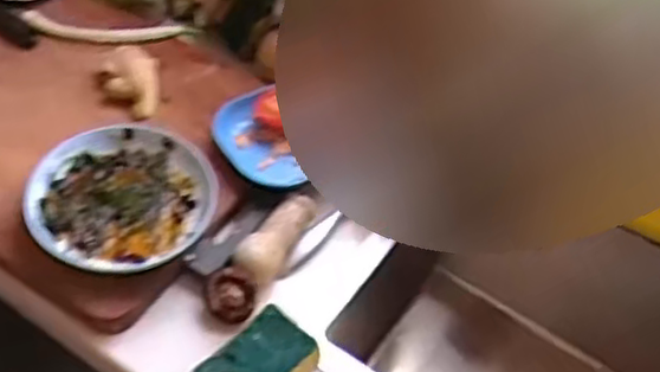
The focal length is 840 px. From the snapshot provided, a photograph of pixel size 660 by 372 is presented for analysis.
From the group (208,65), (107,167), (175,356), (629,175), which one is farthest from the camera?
(629,175)

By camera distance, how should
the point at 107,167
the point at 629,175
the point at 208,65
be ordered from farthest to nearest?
the point at 629,175 → the point at 208,65 → the point at 107,167

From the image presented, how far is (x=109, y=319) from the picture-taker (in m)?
0.762

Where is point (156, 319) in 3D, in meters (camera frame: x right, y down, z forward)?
(-0.164, 0.126, 0.789)

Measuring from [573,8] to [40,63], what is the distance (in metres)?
0.639

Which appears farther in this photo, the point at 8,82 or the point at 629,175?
the point at 629,175

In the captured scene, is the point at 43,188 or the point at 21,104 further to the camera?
the point at 21,104

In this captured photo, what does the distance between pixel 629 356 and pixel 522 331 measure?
131 mm

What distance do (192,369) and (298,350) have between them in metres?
0.097

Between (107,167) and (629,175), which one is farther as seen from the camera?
(629,175)

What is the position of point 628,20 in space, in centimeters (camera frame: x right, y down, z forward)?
(34.7, -19.2, 99.7)

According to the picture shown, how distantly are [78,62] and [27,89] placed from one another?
67mm

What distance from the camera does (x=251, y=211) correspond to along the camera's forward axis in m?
0.874

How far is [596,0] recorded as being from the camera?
101.2 cm

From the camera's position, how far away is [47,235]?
2.520 feet

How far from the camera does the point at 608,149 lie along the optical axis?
1.091 m

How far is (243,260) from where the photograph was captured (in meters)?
0.808

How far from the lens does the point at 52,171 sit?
82.6 centimetres

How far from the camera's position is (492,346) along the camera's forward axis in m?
1.126

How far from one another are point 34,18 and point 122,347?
441 millimetres

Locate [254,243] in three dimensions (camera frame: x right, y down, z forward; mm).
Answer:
(-73, 56, 815)

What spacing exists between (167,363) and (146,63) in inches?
13.81

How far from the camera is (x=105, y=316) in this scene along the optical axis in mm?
760
